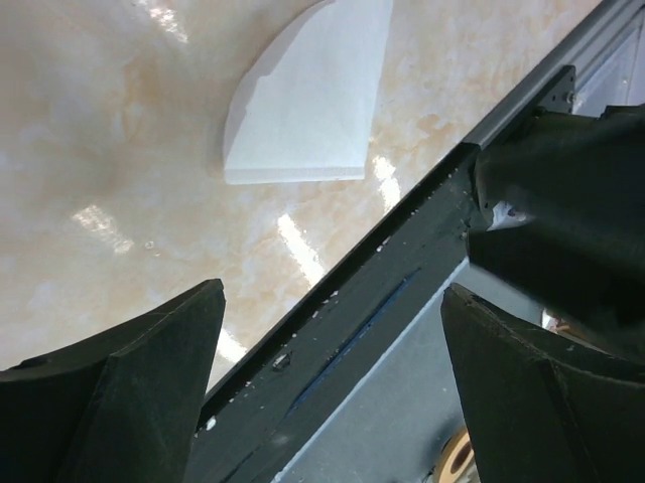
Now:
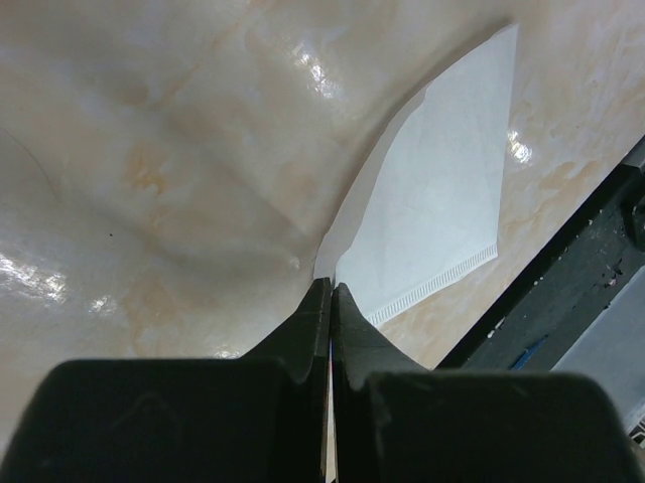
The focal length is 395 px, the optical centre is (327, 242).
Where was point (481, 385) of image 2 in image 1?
on the gripper
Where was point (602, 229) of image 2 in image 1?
[457, 186]
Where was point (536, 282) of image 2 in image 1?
[413, 213]
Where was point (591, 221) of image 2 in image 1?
[450, 175]
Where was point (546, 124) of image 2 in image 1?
[422, 76]
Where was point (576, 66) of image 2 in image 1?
[440, 42]
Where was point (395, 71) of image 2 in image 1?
out of view
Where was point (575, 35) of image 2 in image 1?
[439, 19]
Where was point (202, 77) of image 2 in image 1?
out of view
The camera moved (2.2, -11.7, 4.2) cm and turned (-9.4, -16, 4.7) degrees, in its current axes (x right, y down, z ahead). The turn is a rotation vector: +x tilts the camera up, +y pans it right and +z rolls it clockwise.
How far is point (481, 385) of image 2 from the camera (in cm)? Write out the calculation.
In image 1: it moves with the camera, so can't triangulate
Estimated depth ≈ 3.2 cm
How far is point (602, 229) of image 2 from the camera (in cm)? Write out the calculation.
In image 1: (457, 186)
Lens distortion: small
With the camera's turn undone = (457, 186) rotated by (9.4, 16, -4.7) degrees = (596, 85)
Shift in y = 85 − 229 = -144 px
Pixels from centre = 85 − 242 = -157 px
Depth = (focal length × move down − pixels from centre × move ahead) ÷ shift = (395 × (-11.7) − (-157) × 4.2) ÷ (-144) = (-4621.5 − (-659.4)) ÷ (-144) = -3962.1 ÷ (-144) = 27.5 cm
